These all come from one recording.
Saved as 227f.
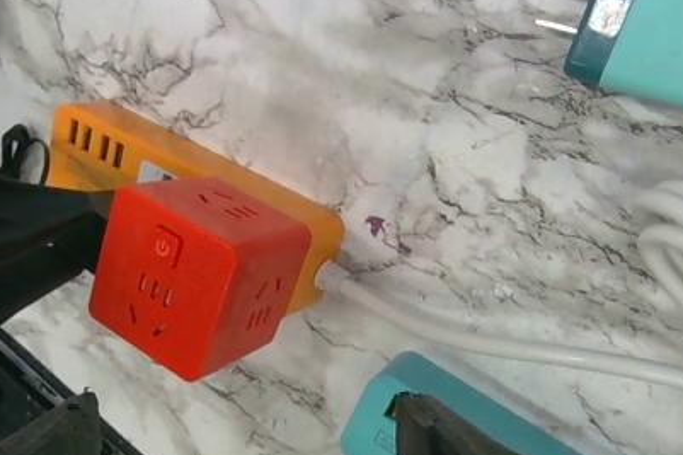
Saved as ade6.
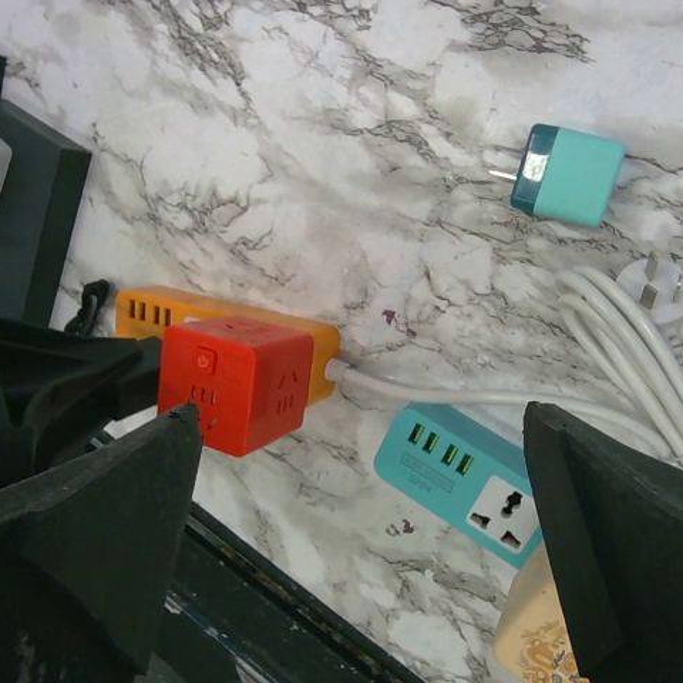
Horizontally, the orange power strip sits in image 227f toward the left.
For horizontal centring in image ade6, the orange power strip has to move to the right.
